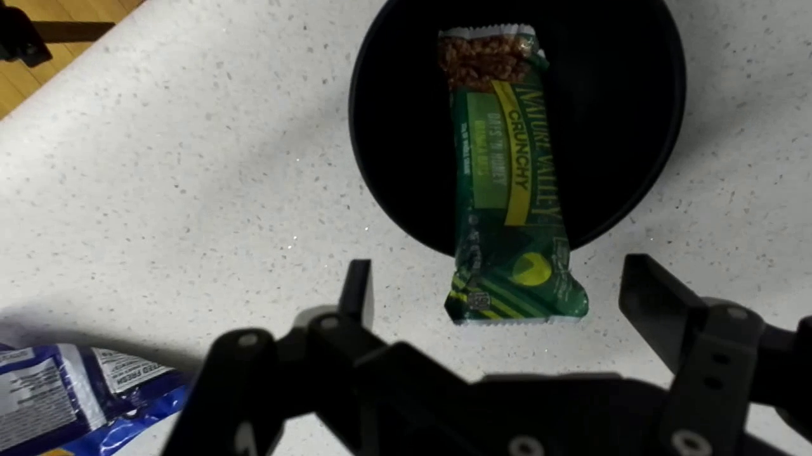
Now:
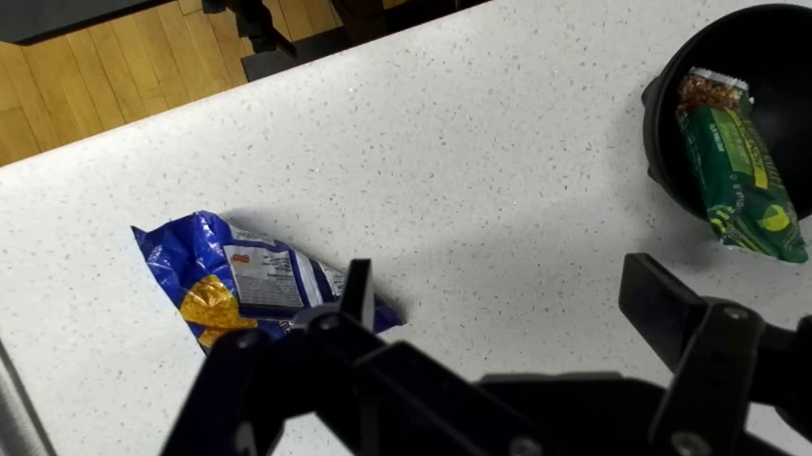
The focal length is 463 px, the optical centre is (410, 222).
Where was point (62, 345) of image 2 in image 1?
out of view
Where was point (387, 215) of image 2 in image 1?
[161, 281]
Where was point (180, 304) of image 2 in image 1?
out of view
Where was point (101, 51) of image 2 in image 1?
hidden
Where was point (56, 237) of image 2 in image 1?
out of view
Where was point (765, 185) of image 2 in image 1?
[523, 218]
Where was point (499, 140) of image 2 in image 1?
[246, 173]
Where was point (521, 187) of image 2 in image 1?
[295, 219]
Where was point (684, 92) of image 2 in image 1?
[447, 65]
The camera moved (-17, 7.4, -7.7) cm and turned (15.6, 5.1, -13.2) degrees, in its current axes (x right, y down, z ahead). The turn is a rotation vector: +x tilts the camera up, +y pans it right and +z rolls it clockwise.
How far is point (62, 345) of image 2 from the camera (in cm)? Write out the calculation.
Same point in image 1: out of view, so can't triangulate
Estimated depth: about 34.5 cm
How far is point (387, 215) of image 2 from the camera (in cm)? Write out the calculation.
Same point in image 1: (161, 281)
Lens distortion: small
Without the rotation = (161, 281) rotated by (-15.6, -5.1, 13.2) degrees = (65, 350)
Shift in x = 65 - 387 = -322 px
Pixels from centre = 65 - 410 = -345 px
Depth = (focal length * move right - pixels from centre * move ahead) / shift = (463 * (-17) - (-345) * (-7.7)) / (-322) = (-7871 - 2656.5) / (-322) = -10527.5 / (-322) = 32.7 cm
